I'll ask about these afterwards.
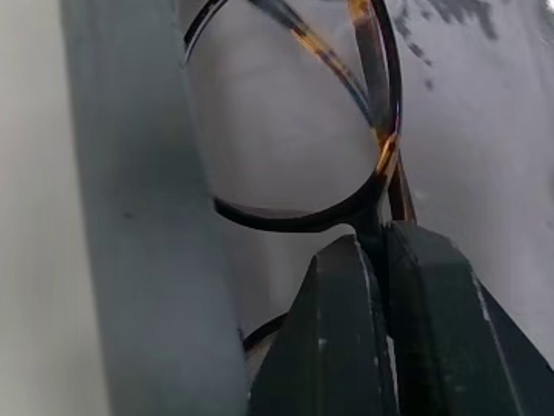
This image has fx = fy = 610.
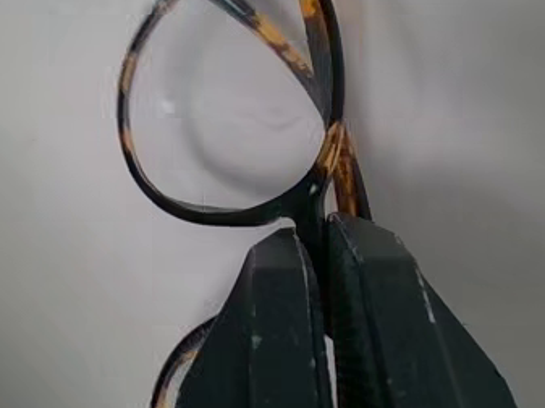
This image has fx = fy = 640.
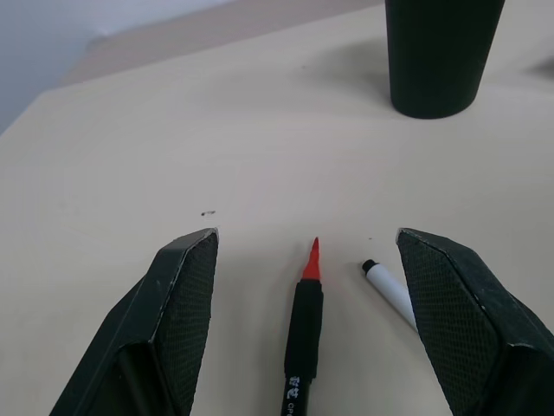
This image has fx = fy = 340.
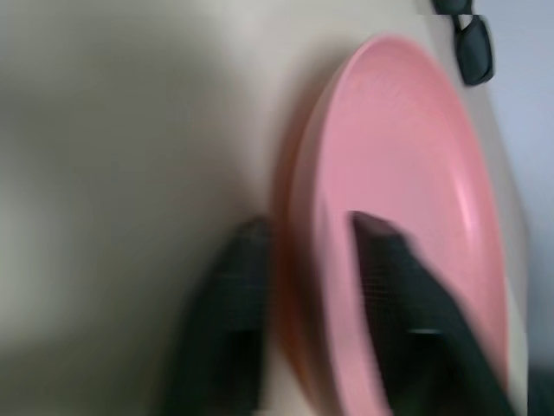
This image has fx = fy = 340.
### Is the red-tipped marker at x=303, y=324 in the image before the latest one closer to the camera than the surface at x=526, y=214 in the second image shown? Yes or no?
no

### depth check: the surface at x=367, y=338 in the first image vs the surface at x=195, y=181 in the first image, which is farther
the surface at x=195, y=181 in the first image

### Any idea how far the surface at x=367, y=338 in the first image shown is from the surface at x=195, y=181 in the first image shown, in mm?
37 millimeters

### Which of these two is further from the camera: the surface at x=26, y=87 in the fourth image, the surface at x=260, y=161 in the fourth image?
the surface at x=260, y=161 in the fourth image

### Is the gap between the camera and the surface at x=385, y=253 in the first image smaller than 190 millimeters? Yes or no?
yes

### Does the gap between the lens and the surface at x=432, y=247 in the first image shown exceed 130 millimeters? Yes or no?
no

